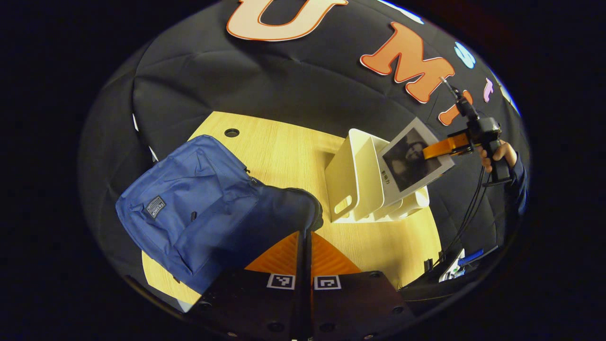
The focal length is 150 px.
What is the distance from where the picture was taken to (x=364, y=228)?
0.432m

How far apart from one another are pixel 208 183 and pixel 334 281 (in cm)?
28.8

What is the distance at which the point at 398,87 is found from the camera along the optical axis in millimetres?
398

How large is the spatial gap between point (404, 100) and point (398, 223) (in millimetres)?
575

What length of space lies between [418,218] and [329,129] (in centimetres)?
66.2

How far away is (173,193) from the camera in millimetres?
208

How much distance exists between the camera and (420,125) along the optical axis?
0.306 meters

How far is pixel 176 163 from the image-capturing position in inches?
9.10

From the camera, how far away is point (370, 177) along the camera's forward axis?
1.391ft

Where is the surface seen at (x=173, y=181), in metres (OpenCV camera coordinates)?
(-0.244, 0.019, 0.211)

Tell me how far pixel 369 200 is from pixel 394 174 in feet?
0.367

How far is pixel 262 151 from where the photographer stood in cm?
51.2

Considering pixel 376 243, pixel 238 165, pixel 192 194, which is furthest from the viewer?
pixel 376 243

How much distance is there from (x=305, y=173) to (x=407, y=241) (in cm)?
53.0

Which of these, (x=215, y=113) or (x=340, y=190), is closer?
(x=340, y=190)

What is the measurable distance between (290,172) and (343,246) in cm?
30.9

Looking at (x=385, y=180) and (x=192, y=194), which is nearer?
(x=192, y=194)

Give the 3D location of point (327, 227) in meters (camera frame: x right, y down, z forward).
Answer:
(0.075, 0.177, 0.401)

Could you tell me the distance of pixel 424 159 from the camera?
0.938 feet

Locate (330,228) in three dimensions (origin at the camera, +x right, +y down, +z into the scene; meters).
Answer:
(0.082, 0.180, 0.402)

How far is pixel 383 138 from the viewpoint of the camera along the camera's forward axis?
2.301 feet

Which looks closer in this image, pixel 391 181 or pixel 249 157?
pixel 391 181

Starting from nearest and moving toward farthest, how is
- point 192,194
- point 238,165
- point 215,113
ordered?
point 192,194, point 238,165, point 215,113
